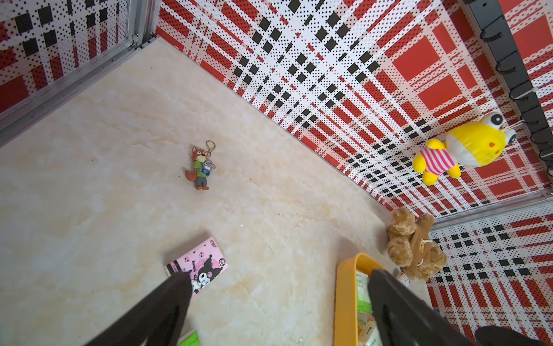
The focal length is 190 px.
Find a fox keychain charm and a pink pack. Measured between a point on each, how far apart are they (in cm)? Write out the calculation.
Fox keychain charm: at (204, 166), depth ≈ 36.5 cm
Pink pack: at (202, 261), depth ≈ 28.8 cm
Difference across the image ≈ 13.6 cm
Depth difference = 36.5 - 28.8 = 7.7 cm
Total distance = √(difference across the image² + depth difference²) = √(13.6² + 7.7²) = 15.6 cm
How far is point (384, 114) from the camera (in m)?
0.562
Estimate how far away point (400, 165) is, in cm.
69.4
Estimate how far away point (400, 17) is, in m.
0.393
